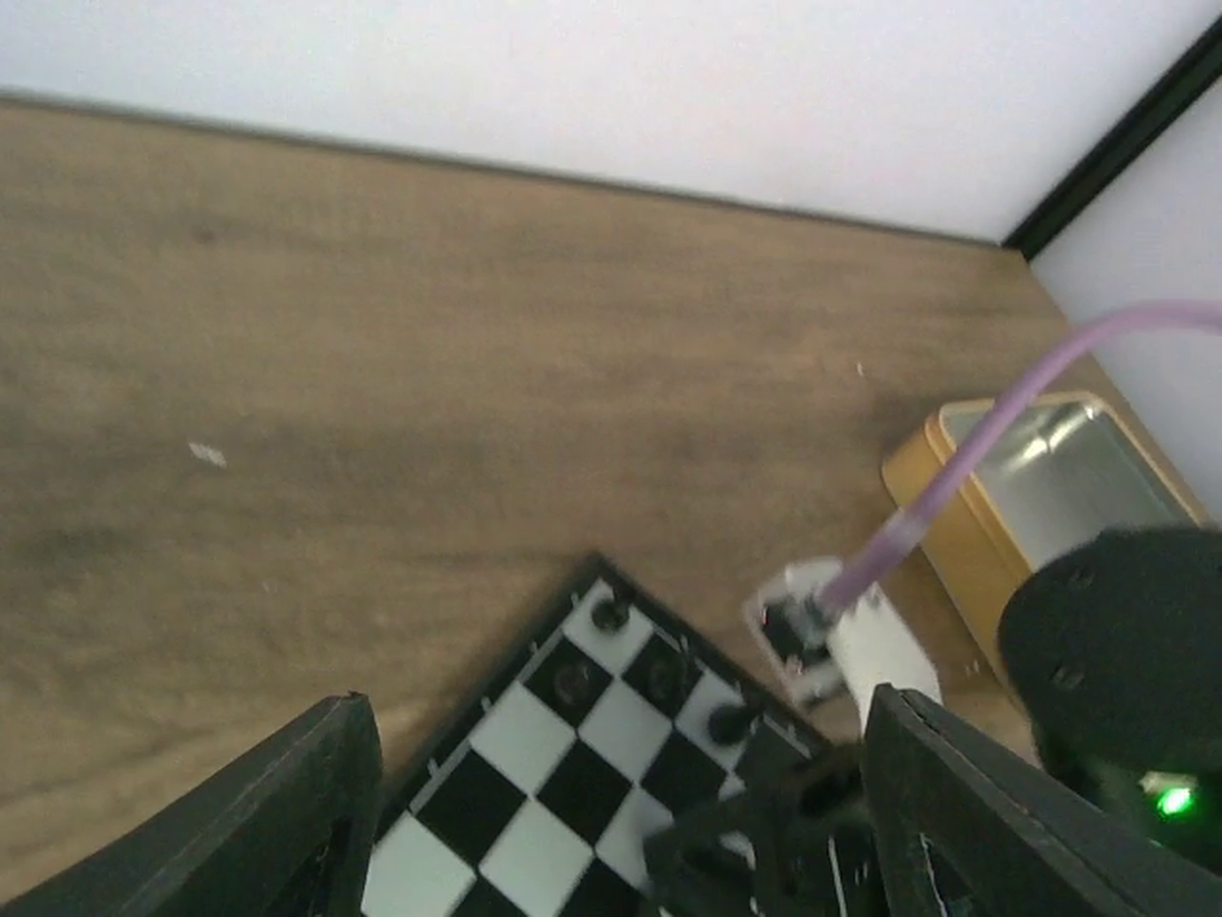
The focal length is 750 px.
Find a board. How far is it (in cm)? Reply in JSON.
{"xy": [524, 810], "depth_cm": 28.5}
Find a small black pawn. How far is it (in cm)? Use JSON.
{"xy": [608, 616], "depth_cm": 33.6}
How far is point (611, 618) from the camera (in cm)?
33.6
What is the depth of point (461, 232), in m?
0.482
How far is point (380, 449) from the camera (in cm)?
37.1
